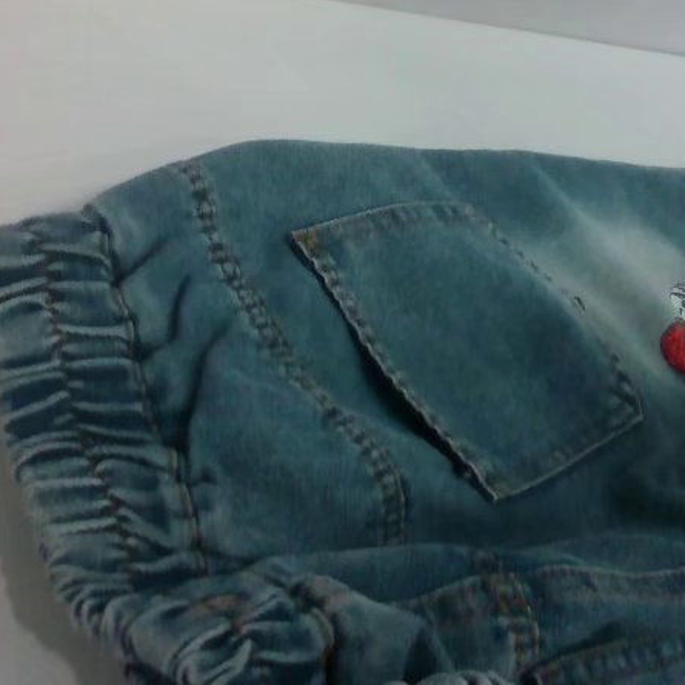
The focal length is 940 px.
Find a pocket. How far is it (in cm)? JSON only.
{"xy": [481, 345], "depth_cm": 36.3}
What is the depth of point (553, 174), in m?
0.455
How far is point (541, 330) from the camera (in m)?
0.380
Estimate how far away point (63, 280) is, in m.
0.255
